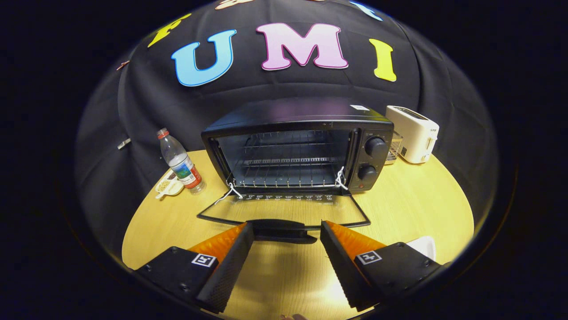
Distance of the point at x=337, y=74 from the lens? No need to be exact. 45 centimetres.
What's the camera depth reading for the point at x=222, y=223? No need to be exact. 26 centimetres.
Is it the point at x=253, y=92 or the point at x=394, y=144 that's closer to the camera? The point at x=394, y=144.
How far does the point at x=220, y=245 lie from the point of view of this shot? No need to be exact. 9 centimetres.
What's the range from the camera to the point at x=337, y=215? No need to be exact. 26 centimetres.
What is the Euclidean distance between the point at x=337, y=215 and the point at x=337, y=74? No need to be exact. 58 centimetres.
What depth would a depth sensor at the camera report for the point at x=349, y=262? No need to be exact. 7 centimetres.
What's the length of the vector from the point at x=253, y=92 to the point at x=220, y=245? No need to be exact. 58 centimetres.
